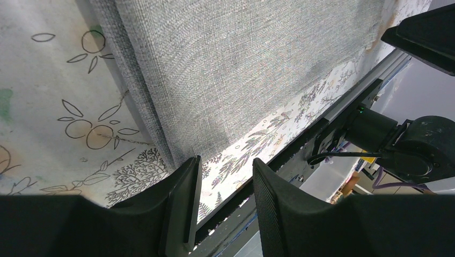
[request] Sideways distance, fingertips to the cloth located at column 229, row 55? (Unit: centimetres)
[reply] 0.3 centimeters right
[request] gripper pushed 4.9 centimeters where it points... still short of the cloth located at column 229, row 55? Reply YES or NO.
[reply] NO
